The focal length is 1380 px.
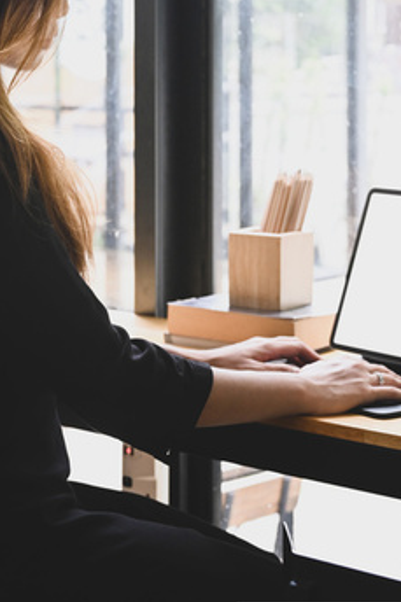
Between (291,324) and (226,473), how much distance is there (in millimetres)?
520

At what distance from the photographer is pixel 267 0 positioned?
98.6 inches

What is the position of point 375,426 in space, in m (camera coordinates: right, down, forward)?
(0.22, 0.15, 1.74)

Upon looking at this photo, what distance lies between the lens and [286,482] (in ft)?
8.21

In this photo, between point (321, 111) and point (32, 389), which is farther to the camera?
point (321, 111)

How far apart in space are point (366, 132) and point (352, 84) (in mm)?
89

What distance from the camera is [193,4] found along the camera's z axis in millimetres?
2581

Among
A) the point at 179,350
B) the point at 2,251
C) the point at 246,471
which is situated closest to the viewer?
the point at 2,251

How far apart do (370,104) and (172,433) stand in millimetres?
906

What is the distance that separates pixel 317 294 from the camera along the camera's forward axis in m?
2.37

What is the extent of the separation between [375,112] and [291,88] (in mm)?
191

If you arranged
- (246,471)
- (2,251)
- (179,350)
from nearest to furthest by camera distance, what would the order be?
(2,251), (179,350), (246,471)

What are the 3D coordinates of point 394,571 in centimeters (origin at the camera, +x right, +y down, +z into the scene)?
(32, 45, 234)

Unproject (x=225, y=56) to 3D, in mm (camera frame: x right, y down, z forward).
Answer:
(47, -459, 2583)

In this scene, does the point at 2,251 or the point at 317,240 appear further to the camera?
the point at 317,240

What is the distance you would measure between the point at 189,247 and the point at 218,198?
0.36 feet

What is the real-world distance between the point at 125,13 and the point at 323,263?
2.21ft

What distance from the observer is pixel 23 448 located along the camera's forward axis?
159 cm

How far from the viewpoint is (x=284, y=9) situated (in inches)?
97.7

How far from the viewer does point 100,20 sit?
9.02ft

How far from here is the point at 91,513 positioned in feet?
5.35

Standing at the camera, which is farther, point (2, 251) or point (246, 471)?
point (246, 471)
